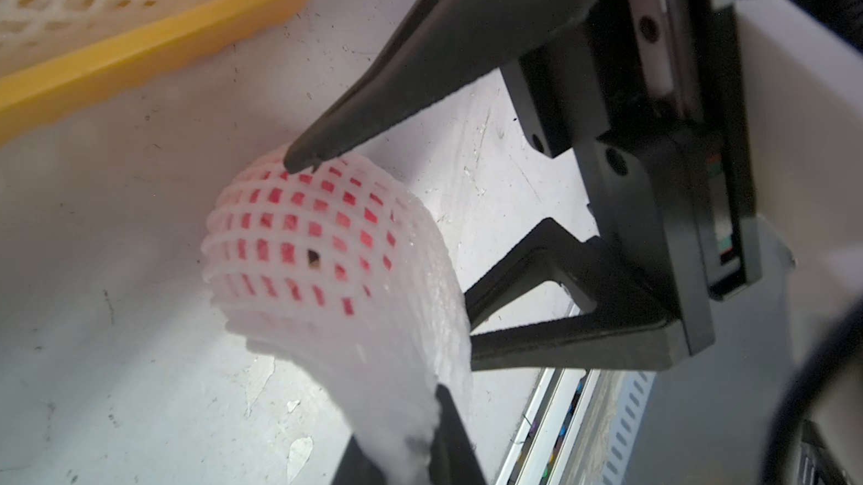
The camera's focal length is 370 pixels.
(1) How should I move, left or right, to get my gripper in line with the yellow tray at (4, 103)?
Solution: left
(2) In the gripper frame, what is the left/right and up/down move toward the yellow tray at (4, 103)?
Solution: left by 97 millimeters; up by 67 millimeters
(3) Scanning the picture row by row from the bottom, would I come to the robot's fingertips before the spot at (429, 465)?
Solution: no
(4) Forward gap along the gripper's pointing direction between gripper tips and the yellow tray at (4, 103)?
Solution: 25 millimeters
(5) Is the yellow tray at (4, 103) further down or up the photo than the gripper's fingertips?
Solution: up
